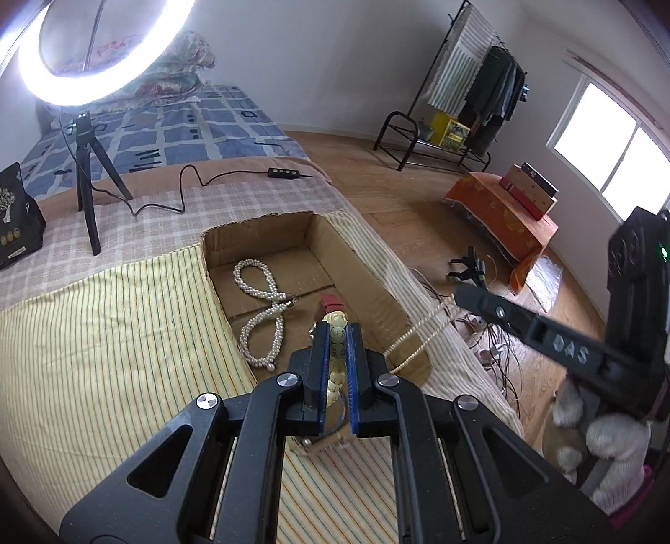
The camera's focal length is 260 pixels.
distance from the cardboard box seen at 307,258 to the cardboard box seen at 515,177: 1.752 meters
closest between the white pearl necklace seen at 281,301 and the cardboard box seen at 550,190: the white pearl necklace
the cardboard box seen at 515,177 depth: 1.397 meters
